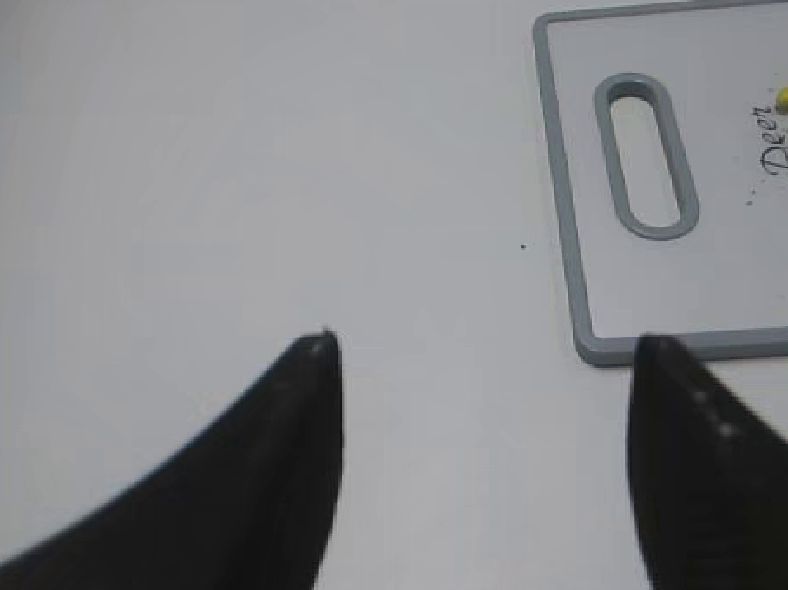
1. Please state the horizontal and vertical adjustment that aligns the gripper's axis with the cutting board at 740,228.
Right: 12.3 cm, down: 9.2 cm.
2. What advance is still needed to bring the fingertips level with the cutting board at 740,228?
26.6 cm.
